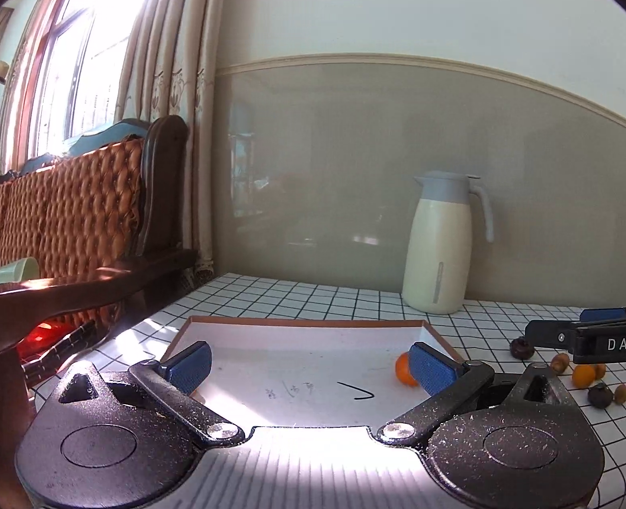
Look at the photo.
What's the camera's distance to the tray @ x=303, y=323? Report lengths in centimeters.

39.1 centimeters

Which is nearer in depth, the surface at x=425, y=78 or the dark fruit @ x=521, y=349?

the dark fruit @ x=521, y=349

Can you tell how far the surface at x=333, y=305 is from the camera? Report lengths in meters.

0.574 meters

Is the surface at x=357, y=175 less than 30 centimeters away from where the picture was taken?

no

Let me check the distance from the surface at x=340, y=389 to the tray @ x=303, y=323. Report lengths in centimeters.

10.7 centimeters

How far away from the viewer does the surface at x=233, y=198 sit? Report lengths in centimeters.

73.9 centimeters

